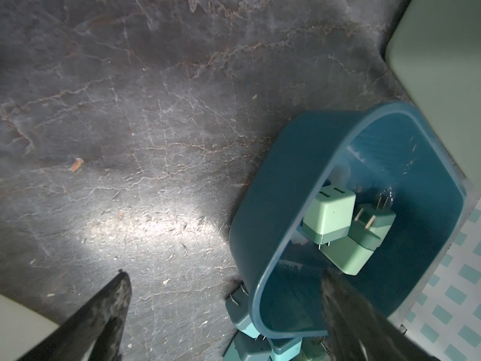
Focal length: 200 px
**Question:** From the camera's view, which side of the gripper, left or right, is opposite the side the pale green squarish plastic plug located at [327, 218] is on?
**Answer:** Left

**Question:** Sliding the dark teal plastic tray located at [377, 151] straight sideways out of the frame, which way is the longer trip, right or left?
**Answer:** Left

